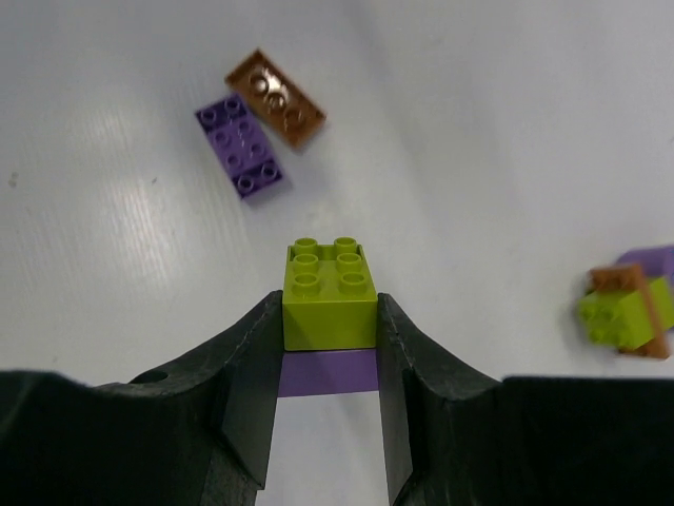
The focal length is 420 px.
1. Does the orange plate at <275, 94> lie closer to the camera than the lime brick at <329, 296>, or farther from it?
farther
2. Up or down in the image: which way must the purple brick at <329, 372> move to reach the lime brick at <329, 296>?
up
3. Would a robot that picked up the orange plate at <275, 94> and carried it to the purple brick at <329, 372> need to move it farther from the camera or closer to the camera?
closer
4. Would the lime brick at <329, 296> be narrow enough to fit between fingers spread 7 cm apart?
yep
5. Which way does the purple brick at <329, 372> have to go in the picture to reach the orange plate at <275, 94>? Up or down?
up
